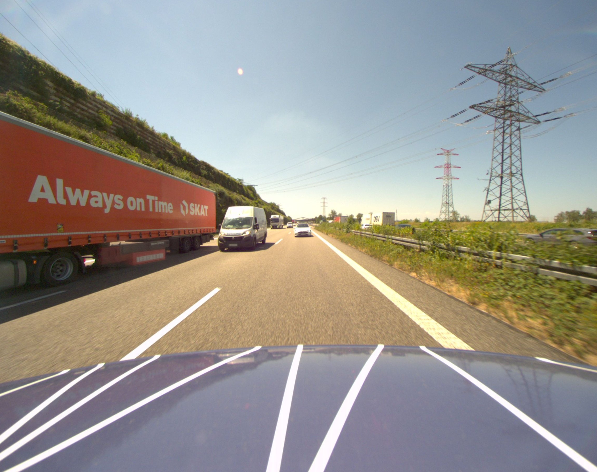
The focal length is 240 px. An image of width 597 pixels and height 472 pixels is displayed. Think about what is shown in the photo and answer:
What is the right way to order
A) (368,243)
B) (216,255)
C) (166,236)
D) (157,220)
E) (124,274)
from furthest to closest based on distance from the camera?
(368,243) > (216,255) > (166,236) > (157,220) > (124,274)

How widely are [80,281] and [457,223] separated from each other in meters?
50.2

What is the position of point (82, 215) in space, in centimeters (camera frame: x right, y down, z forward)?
(-629, -59, 696)

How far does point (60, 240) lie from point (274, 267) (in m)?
6.09

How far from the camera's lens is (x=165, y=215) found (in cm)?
1107

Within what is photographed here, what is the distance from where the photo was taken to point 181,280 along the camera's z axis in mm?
7368

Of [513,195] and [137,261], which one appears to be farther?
[513,195]

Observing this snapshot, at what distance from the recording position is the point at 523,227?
28418 mm

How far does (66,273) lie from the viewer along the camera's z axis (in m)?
6.84

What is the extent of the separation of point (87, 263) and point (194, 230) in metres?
6.97

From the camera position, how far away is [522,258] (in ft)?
16.5

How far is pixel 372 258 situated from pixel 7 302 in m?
10.9

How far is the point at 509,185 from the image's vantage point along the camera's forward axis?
5200cm

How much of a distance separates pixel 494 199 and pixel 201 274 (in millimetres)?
63063

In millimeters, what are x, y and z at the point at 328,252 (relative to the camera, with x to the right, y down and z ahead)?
(1611, 875, 13057)

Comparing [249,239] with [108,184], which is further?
[249,239]

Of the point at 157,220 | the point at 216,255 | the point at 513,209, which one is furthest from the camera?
the point at 513,209

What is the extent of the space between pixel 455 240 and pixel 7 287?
37.0 ft

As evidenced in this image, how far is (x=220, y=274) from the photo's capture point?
7.99 meters

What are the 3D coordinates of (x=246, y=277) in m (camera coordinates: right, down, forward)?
(-1.62, 1.29, 7.50)

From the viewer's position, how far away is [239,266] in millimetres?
9401

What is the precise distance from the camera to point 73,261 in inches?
266

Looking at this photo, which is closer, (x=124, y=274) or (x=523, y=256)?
(x=523, y=256)
